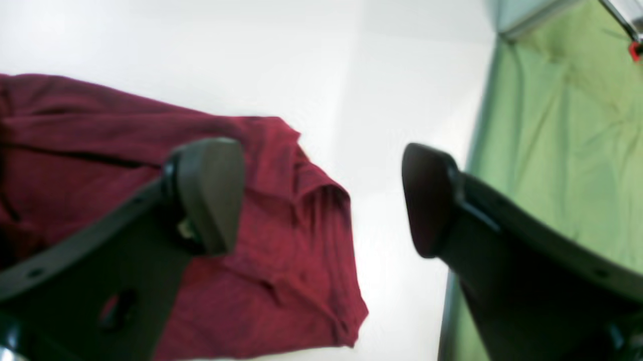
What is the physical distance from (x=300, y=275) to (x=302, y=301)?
1.9 centimetres

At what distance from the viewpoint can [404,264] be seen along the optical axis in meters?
0.243

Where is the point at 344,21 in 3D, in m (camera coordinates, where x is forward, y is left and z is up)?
(0.256, -0.021, 0.149)

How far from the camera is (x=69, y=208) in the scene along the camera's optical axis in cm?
16.2

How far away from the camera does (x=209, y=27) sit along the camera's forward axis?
0.692 feet

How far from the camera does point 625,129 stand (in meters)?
0.407

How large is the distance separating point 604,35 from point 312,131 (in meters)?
0.525

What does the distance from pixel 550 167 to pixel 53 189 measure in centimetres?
46.9

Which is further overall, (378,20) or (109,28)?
(378,20)

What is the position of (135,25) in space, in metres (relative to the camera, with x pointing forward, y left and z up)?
(0.193, 0.132, 0.110)

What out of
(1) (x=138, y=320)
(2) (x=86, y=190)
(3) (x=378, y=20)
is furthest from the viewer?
(3) (x=378, y=20)

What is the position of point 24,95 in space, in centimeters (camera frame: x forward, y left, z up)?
(16.2, 17.9, 5.2)

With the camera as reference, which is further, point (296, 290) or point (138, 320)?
point (296, 290)

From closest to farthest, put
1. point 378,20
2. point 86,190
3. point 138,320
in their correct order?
point 138,320, point 86,190, point 378,20

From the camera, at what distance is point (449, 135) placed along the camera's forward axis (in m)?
0.284

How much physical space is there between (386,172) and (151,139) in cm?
18.4

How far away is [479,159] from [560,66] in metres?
0.214

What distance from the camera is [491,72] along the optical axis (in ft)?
1.058

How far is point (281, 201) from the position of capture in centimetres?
20.4

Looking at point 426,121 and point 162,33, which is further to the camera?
point 426,121

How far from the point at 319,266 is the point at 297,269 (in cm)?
1.8

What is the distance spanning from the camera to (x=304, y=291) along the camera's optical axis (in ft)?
0.677

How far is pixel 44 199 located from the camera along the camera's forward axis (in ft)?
0.521
